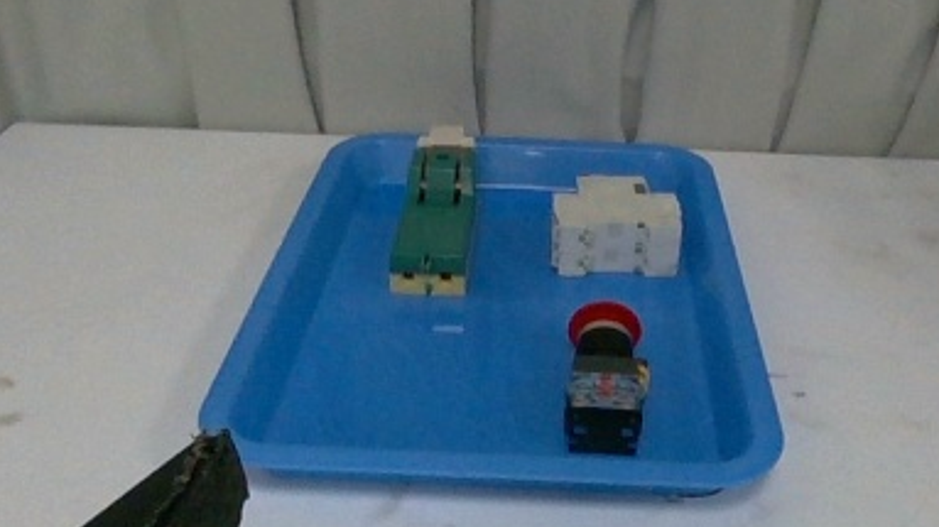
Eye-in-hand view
Prompt: Quick one: fingertip distance to the blue tray located at (351, 378), in millimetres?
Response: 424

